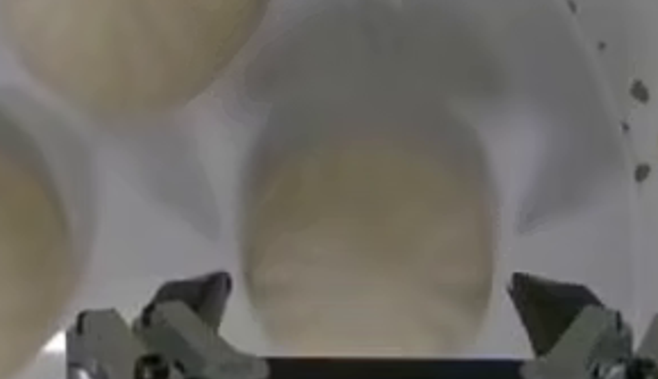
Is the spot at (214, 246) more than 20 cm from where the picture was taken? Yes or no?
yes
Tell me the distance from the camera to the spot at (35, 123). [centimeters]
From where the picture was taken, the spot at (35, 123) is about 23.9 cm away.
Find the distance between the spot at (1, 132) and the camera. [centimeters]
The spot at (1, 132) sits 23.7 cm from the camera.
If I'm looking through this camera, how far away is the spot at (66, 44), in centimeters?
The distance between the lens and the spot at (66, 44) is 22.4 cm.
